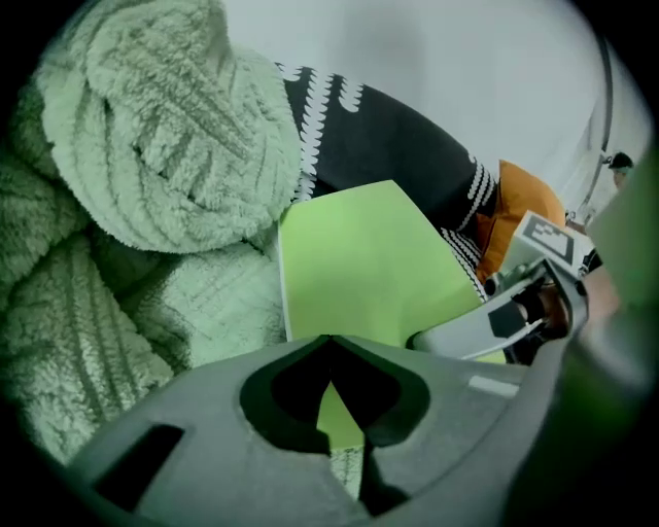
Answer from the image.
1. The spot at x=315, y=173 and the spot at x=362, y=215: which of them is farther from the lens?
the spot at x=315, y=173
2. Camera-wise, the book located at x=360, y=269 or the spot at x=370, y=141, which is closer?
the book located at x=360, y=269
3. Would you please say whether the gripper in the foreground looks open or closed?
It isn't clear from this view
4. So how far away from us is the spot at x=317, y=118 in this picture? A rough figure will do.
24 centimetres
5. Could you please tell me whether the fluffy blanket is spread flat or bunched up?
Bunched up
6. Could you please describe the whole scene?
A fluffy pale green blanket is heaped on the left, beside a flat, plain lime-green item. Behind them are a black cushion with white patterns and an orange-brown cushion, against a pale background. Grey gripper parts fill the foreground, and another grey device with a black-and-white square marker is on the right.
